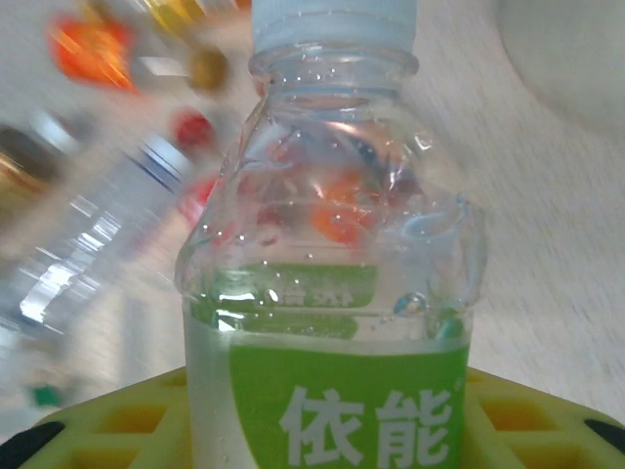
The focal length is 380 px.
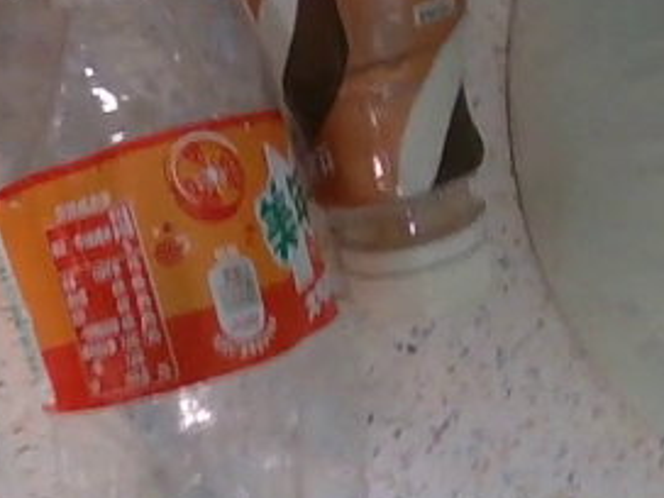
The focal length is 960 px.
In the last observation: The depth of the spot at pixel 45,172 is 15.5 centimeters.
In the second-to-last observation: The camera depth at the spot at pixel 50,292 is 33.4 centimeters.
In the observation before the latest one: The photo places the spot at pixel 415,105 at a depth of 30.8 centimeters.
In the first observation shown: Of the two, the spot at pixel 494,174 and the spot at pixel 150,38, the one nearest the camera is the spot at pixel 494,174.
